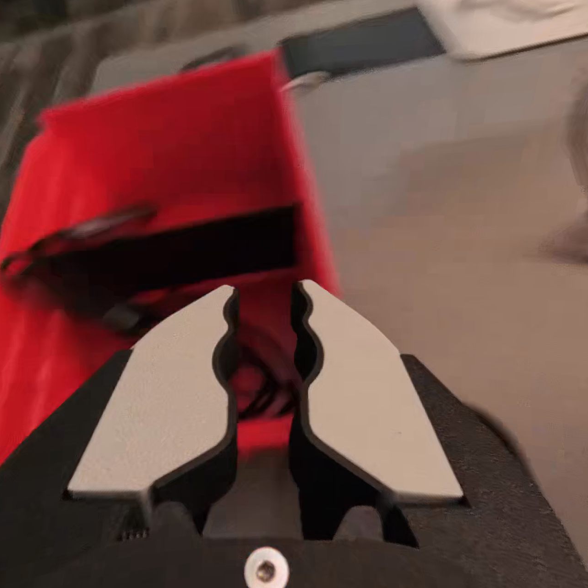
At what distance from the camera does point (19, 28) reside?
2.520 meters

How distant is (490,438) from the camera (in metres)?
0.074

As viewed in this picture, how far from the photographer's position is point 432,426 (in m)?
0.076

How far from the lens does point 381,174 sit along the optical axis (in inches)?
14.42

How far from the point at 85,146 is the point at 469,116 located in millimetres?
372

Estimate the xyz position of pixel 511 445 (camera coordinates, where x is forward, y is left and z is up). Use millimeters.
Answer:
(232, -132, -94)

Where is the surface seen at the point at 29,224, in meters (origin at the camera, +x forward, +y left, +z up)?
(0.266, 0.199, 0.051)

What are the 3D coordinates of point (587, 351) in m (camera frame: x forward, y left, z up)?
(0.261, -0.195, -0.040)

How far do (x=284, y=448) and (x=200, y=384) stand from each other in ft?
0.622

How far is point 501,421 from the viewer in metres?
0.245

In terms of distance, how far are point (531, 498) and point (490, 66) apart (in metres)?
0.483

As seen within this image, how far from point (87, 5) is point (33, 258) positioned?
3223mm

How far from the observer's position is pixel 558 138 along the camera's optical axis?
360 mm

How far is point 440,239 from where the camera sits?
321 millimetres

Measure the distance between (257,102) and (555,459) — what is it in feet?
1.124

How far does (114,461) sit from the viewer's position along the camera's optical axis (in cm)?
6.3

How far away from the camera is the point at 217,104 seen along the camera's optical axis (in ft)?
1.075
